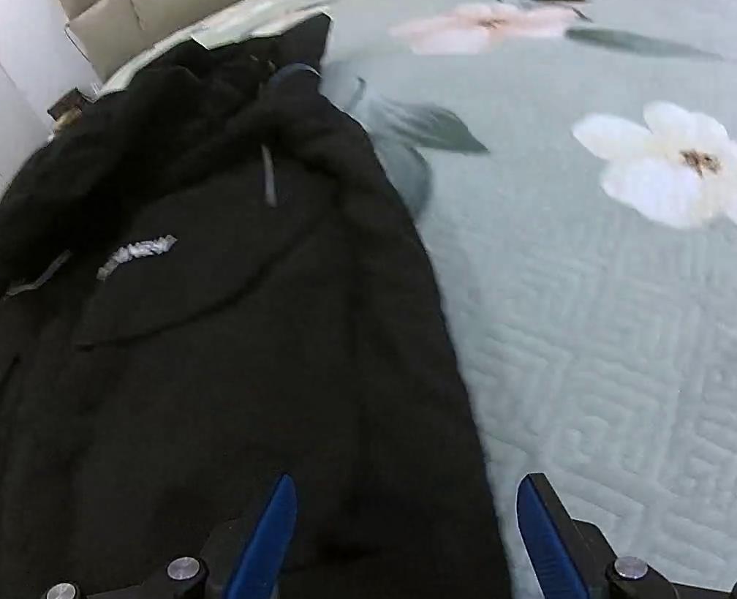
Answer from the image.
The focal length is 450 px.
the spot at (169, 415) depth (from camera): 19.4 centimeters
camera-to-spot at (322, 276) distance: 20.9 centimeters
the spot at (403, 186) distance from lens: 26.8 centimeters
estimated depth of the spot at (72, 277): 32.2 centimeters
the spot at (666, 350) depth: 15.3 centimeters
